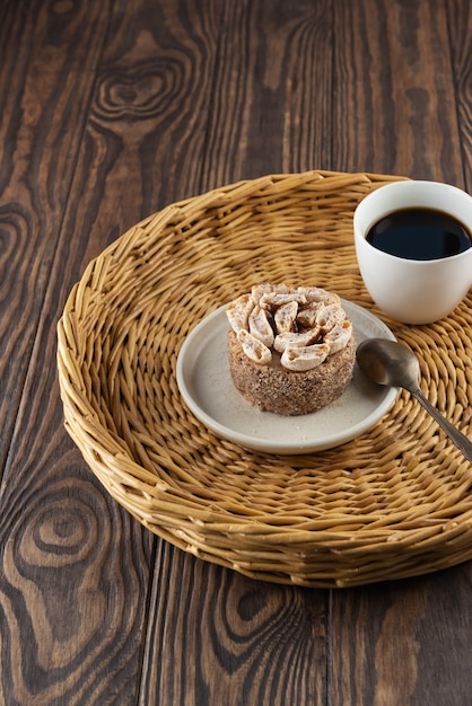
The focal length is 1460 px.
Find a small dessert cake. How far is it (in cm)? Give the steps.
Location: (289, 347)
Edges: (251, 291), (328, 404)
Size in the image = √((328 - 251)² + (404 - 291)²) = 137 px
True size ≈ 8.1 cm
Depth = focal length · true size / size in the image = 1460 · 8.1 / 137 = 86.3 cm
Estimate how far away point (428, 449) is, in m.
0.859
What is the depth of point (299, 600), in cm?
81.3
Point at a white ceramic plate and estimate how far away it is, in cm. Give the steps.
Location: (270, 426)
Edges: (177, 381), (387, 408)
Size in the image = √((387 - 177)² + (408 - 381)²) = 212 px
True size ≈ 12.8 cm
Depth = focal length · true size / size in the image = 1460 · 12.8 / 212 = 88.2 cm
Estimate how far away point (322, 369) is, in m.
0.856
